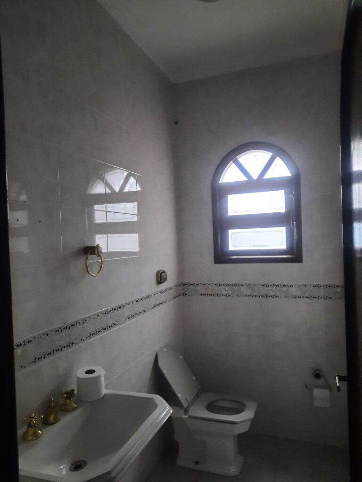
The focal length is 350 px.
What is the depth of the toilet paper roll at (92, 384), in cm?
150.8
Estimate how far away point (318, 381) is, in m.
2.363
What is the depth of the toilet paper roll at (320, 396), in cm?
239.5
